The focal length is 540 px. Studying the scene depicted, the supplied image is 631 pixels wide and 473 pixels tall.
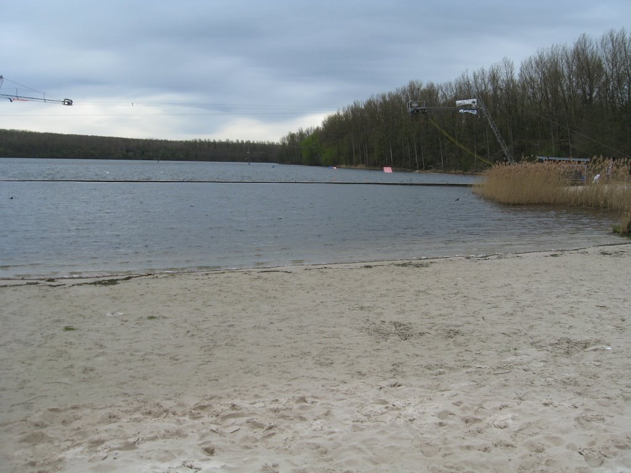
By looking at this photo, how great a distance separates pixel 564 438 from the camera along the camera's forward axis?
347 centimetres

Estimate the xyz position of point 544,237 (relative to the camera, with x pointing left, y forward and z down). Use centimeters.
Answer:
(-705, 1647, 3)

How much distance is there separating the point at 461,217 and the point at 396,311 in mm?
17580

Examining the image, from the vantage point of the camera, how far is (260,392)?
4.38 meters

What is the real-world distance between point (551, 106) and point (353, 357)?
2683 inches

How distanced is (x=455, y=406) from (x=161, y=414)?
2184 mm

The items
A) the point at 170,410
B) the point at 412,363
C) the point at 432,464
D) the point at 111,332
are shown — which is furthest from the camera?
the point at 111,332

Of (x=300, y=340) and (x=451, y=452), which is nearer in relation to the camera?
(x=451, y=452)

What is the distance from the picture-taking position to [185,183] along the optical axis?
171ft

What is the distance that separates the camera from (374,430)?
363cm

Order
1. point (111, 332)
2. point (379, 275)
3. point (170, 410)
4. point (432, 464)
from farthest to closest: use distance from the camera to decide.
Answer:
1. point (379, 275)
2. point (111, 332)
3. point (170, 410)
4. point (432, 464)

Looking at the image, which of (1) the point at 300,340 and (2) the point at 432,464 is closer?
(2) the point at 432,464

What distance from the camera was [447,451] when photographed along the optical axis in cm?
334

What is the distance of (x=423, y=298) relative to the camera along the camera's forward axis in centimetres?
757

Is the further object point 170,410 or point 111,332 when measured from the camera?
point 111,332

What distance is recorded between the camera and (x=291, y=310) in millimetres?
6973

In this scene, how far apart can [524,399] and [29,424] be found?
143 inches

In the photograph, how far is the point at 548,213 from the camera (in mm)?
24125

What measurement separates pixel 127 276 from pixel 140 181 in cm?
4618

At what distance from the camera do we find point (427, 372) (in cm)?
475

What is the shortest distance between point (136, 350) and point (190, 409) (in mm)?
1632

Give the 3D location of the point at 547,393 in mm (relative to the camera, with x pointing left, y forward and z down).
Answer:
(-1819, 4195, 1235)

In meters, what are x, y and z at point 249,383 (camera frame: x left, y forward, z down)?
(0.57, 4.59, 1.26)
